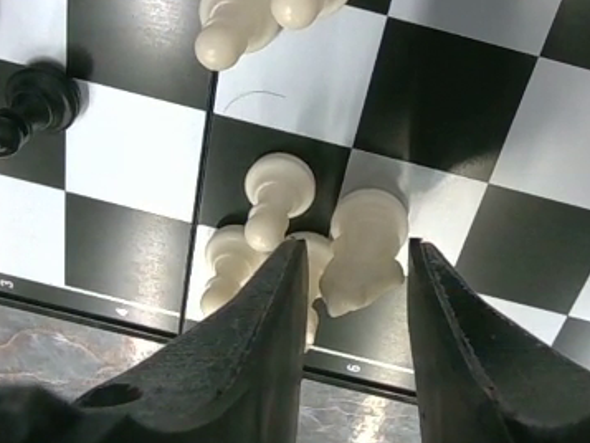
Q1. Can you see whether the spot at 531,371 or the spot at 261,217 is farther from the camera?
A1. The spot at 261,217.

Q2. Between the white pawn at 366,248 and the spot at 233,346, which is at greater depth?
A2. The white pawn at 366,248.

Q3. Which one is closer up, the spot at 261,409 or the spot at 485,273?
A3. The spot at 261,409.

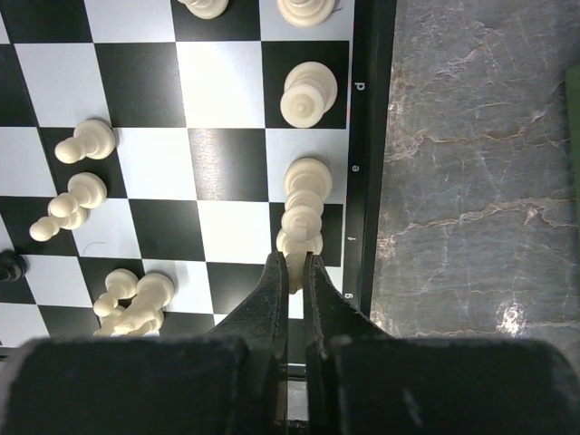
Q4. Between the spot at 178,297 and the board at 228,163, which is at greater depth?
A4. The spot at 178,297.

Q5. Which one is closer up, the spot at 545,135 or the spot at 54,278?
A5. The spot at 545,135.

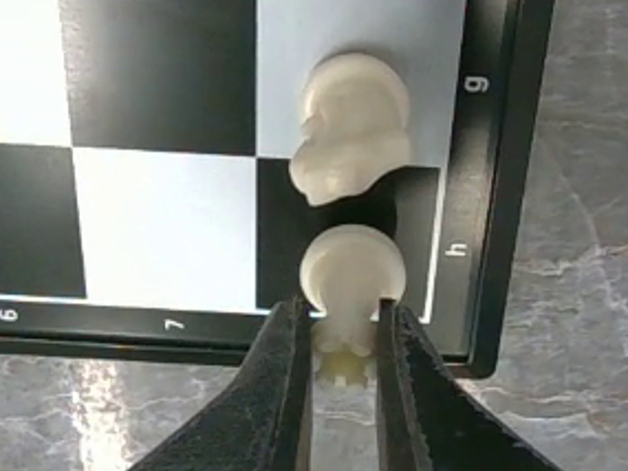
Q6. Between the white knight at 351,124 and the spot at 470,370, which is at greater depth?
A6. The spot at 470,370.

